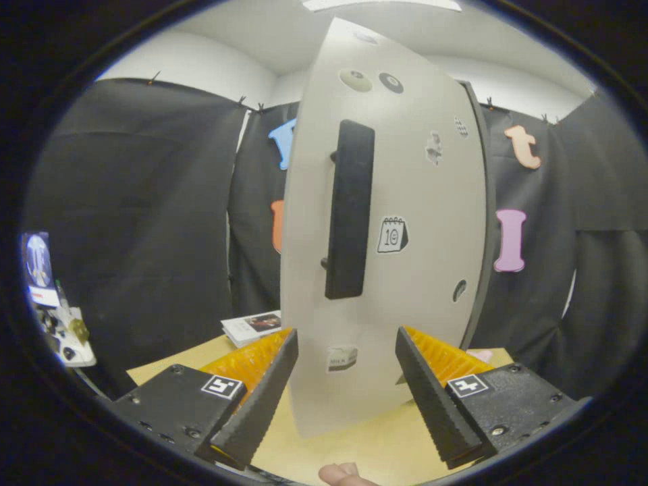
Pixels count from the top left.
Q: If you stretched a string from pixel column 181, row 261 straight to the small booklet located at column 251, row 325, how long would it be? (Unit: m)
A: I'd say 0.547 m.
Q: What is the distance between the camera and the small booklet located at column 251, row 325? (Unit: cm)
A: It's roughly 70.0 cm from the lens.
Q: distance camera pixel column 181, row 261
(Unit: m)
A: The camera is 0.921 m from pixel column 181, row 261.
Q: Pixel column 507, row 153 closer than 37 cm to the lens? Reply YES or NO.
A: NO.
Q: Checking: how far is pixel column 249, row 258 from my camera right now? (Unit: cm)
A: Depth: 110.7 cm.
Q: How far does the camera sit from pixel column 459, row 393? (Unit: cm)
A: Around 5.8 cm.
